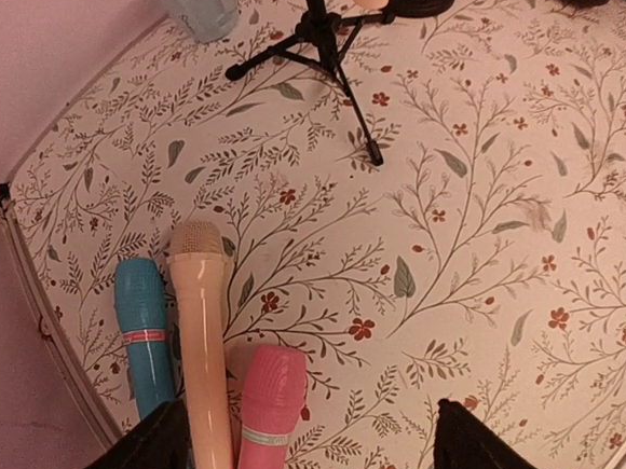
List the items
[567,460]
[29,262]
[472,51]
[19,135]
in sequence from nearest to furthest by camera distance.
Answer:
1. [567,460]
2. [472,51]
3. [29,262]
4. [19,135]

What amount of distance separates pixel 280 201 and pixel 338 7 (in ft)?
0.822

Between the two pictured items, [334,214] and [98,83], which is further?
[98,83]

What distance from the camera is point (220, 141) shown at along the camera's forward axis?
1.127 ft

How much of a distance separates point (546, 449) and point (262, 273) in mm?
279

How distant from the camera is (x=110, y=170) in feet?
1.185

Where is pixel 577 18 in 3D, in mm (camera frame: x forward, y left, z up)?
(321, -330, 269)

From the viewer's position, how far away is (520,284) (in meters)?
0.261

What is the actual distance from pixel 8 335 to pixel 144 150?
27.4cm

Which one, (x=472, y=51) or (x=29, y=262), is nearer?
(x=472, y=51)

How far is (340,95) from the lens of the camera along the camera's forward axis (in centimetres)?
33.6

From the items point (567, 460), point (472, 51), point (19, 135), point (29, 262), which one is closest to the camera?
point (567, 460)

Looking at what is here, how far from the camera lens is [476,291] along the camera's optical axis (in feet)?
0.873

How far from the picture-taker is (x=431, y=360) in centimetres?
25.8

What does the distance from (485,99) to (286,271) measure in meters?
0.245

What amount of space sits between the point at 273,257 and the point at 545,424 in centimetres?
26.5

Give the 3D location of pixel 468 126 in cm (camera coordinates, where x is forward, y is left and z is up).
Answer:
(30.5, -14.2, 9.8)

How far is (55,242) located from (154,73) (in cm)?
23.3

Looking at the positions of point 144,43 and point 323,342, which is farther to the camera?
point 144,43

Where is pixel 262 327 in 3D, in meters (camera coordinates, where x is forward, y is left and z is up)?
(0.287, 0.040, -0.074)

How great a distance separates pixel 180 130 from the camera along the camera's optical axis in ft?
1.172

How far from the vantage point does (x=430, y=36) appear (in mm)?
341

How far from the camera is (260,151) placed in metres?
0.333
